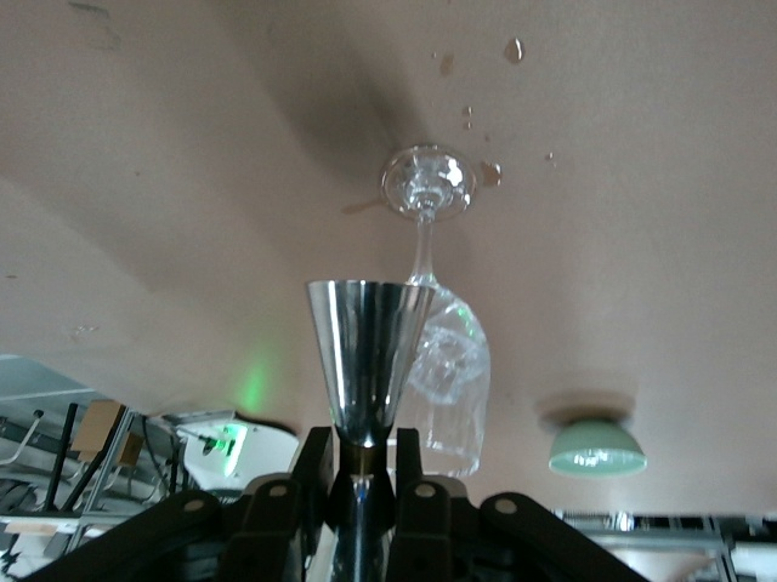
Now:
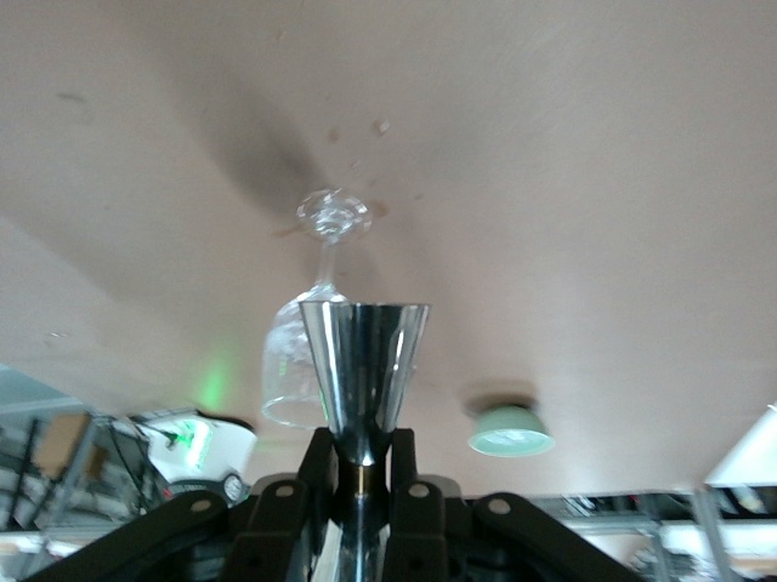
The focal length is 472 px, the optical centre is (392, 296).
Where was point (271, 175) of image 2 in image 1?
[352, 125]
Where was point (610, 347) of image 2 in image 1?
[743, 358]
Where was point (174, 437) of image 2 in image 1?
[210, 441]
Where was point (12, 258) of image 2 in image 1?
[29, 237]
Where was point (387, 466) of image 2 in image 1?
moved
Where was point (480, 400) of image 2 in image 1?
[562, 414]
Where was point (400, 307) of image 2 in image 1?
moved
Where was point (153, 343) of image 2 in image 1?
[190, 340]
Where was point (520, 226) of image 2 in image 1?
[677, 199]
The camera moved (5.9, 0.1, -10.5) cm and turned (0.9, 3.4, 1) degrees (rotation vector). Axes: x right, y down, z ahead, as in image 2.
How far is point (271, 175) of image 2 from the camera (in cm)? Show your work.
Match in image 1: (352, 125)
Lens distortion: small
Corrected for the turn = (352, 125) rotated by (-0.9, -3.4, -1) degrees = (321, 133)
Parallax in x = 321 - 271 = 50 px
Pixels from centre = 321 - 392 = -71 px
Depth = (focal length * move right - pixels from centre * move ahead) / parallax = (472 * 5.9 - (-71) * (-10.5)) / 50 = (2784.8 - 745.5) / 50 = 2039.3 / 50 = 40.8 cm
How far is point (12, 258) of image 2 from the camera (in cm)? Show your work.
Match in image 1: (29, 237)
Lens distortion: small
Corrected for the turn = (29, 237) rotated by (-0.9, -3.4, -1) degrees = (-18, 249)
Parallax in x = -18 - 12 = -30 px
Pixels from centre = -18 - 392 = -410 px
Depth = (focal length * move right - pixels from centre * move ahead) / parallax = (472 * 5.9 - (-410) * (-10.5)) / (-30) = (2784.8 - 4305) / (-30) = -1520.2 / (-30) = 50.7 cm
